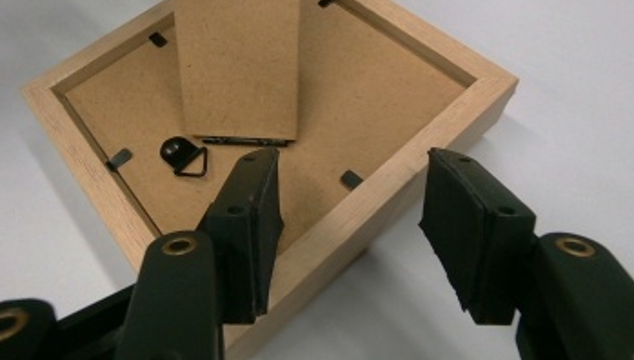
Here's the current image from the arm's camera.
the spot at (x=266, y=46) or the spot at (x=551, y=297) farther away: The spot at (x=266, y=46).
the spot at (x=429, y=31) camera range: 132 millimetres.
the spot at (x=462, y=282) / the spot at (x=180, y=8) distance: 105 millimetres.
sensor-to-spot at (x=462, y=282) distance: 71 millimetres.
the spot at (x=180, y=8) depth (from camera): 115 millimetres.
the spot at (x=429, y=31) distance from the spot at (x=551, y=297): 103 millimetres.
